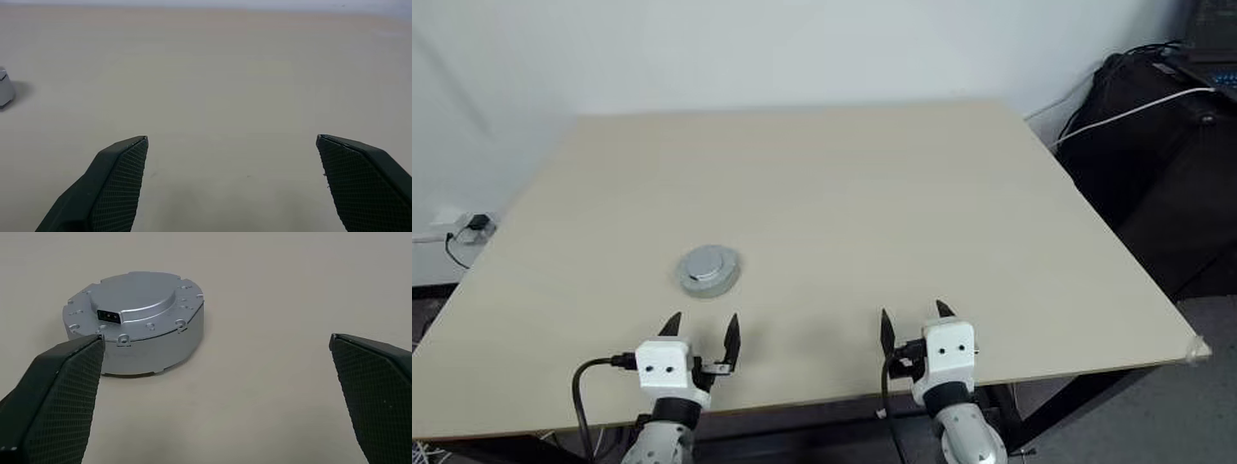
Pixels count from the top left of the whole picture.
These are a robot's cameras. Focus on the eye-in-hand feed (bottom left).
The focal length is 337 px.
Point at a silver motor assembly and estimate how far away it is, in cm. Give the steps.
Position in the image: (134, 322)
Edges: (64, 322), (203, 322)
Size in the image = 203 - 64 = 139 px
Real size ~ 8.6 cm
Distance = focal length * real size / size in the image = 337 * 8.6 / 139 = 20.9 cm
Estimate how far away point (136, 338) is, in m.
0.190
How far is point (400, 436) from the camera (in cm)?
6.8
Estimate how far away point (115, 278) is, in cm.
23.5
